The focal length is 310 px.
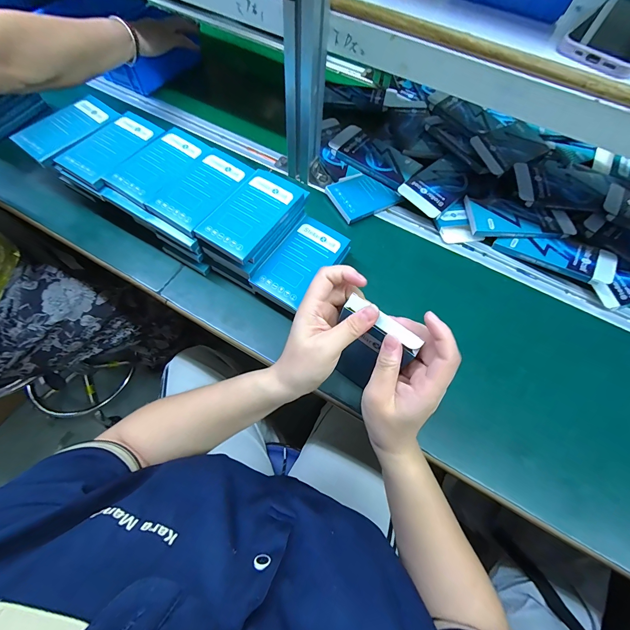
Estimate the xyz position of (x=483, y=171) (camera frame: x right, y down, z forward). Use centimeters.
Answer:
(28.3, -24.1, 51.6)

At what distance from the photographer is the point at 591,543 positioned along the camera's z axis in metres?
0.34

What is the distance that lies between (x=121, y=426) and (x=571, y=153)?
832 millimetres

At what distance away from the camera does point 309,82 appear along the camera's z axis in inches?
15.39

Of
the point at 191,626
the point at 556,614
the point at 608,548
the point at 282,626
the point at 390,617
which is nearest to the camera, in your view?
the point at 191,626

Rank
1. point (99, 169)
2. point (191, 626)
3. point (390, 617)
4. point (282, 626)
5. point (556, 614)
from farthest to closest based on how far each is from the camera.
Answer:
1. point (556, 614)
2. point (99, 169)
3. point (390, 617)
4. point (282, 626)
5. point (191, 626)

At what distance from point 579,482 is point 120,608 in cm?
45.2

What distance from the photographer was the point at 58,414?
0.95 metres

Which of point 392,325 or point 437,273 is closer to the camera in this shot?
point 392,325

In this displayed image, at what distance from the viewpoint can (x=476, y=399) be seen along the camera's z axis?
0.41m

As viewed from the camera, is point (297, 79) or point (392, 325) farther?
point (297, 79)

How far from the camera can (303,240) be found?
0.43 m

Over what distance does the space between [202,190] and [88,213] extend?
0.23 metres

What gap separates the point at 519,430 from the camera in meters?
0.38

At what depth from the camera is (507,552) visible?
22.09 inches

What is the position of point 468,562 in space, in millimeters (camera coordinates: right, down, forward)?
(149, 239, 301)

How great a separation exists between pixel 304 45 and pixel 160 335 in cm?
63.5

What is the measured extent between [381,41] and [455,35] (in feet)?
0.27

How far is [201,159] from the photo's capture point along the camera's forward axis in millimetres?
432

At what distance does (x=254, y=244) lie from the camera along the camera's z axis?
0.38 meters

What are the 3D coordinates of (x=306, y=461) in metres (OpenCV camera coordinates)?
(-0.017, 0.282, 0.597)

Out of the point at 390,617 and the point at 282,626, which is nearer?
the point at 282,626

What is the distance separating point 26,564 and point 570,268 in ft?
2.09
